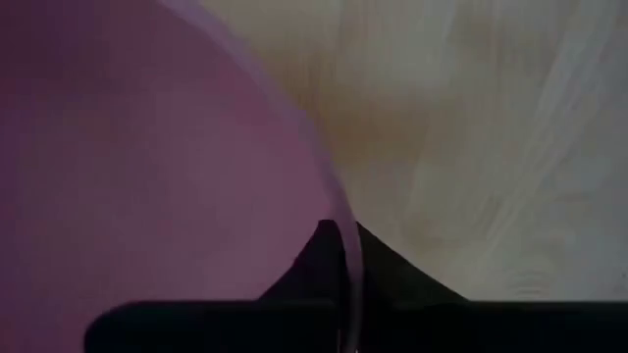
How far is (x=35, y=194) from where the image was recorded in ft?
0.428

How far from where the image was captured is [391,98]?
0.398 feet

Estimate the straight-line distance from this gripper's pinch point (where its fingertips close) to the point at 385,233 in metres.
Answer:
0.040

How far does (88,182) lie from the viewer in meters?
0.130

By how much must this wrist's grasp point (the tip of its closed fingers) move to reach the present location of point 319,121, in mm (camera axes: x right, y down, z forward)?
(-9, -42, 15)

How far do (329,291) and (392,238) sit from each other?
0.295ft

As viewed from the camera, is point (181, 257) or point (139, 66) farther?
point (181, 257)

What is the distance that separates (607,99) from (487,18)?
59mm

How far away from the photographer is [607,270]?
0.150m

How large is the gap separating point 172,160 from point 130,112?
0.075ft

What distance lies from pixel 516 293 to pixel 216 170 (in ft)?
0.506

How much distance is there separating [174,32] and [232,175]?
0.053 meters

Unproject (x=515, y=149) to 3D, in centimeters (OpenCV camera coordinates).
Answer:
(8.1, -1.2, 12.8)

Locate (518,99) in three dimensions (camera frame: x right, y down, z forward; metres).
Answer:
(0.078, -0.031, 0.121)

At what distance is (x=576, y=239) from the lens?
0.144 metres

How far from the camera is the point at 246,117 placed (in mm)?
115

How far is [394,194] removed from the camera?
0.136 metres

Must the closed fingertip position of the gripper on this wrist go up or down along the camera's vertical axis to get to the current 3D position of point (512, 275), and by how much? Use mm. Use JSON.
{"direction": "down", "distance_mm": 27}

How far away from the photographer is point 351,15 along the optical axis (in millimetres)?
111

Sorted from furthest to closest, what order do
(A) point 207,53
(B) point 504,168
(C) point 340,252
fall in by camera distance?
(B) point 504,168 > (A) point 207,53 > (C) point 340,252

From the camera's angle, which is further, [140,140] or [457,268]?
[457,268]

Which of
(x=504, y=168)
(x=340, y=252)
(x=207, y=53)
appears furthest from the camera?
(x=504, y=168)

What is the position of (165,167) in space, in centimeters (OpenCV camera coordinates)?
(-6.0, -0.5, 12.7)

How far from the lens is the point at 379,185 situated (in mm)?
135

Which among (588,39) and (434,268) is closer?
(588,39)

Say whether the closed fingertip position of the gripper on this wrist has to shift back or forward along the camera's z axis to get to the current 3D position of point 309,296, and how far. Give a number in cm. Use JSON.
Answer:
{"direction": "back", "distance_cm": 5.1}

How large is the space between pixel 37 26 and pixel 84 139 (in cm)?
4.0
